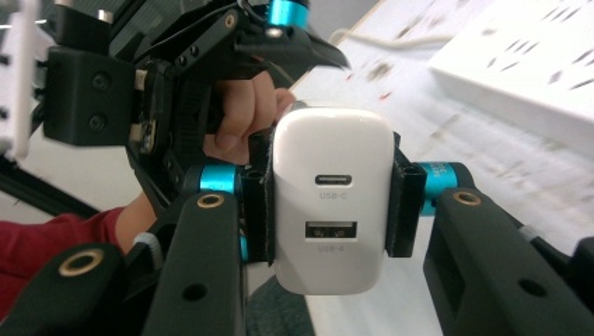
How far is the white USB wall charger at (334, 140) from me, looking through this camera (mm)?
About 88 millimeters
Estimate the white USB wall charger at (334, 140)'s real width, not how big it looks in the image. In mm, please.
About 34 millimeters
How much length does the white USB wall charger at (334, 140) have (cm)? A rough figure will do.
About 6 centimeters
